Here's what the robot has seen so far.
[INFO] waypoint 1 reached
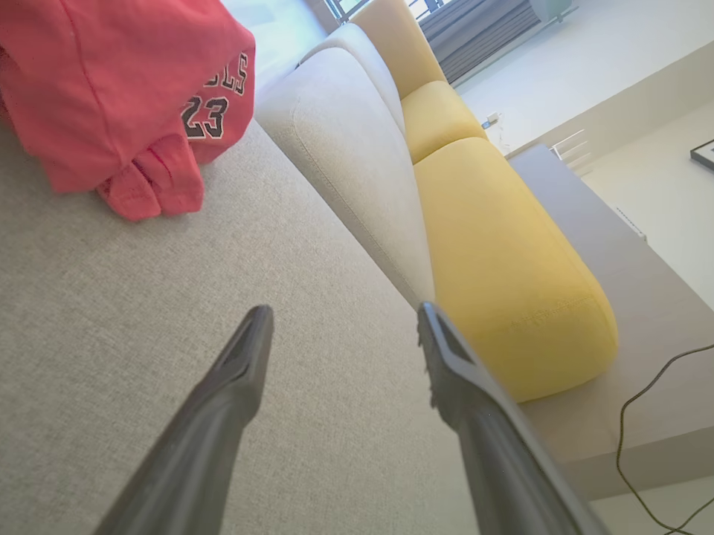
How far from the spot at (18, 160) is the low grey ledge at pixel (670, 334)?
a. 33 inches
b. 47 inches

b

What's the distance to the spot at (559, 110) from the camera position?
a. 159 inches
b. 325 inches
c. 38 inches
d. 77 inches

d

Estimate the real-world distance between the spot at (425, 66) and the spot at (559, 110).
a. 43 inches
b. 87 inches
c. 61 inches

a

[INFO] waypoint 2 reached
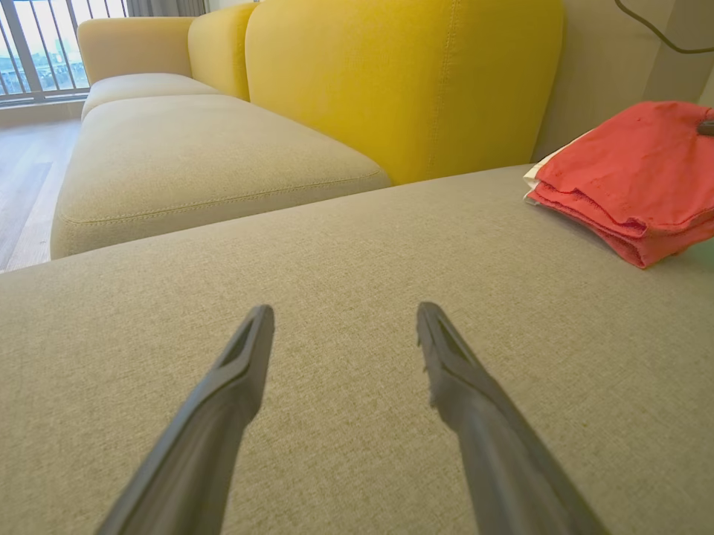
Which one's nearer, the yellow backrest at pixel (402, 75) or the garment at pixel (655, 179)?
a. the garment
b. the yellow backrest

a

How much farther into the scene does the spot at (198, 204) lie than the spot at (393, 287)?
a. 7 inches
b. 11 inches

b

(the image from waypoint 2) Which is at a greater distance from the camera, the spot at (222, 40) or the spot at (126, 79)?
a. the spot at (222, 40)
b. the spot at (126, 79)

b

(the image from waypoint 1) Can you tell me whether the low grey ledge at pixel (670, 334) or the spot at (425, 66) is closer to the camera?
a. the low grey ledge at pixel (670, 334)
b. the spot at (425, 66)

a

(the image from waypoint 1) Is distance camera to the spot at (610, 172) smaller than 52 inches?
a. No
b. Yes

a

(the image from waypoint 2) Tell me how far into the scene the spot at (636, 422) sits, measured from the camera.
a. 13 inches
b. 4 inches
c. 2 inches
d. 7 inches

d

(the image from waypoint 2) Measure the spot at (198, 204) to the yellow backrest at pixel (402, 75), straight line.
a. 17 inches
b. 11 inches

a

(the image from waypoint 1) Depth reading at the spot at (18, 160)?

6 inches

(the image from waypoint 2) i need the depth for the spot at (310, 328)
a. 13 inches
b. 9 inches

b

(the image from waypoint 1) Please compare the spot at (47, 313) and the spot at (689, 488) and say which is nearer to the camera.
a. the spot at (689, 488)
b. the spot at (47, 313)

b

